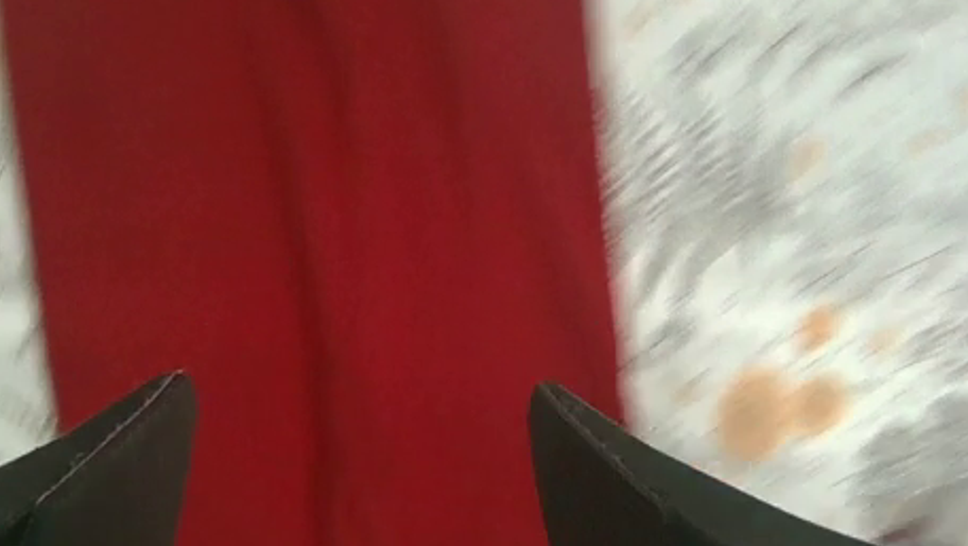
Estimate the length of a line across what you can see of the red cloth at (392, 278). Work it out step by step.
True size ≈ 21.3 cm
Edges: (44, 308), (603, 261)
Apparent size = √((603 - 44)² + (308 - 261)²) = 561 px
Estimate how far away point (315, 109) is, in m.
0.288
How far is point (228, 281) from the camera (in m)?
0.280
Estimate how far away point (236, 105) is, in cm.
27.9
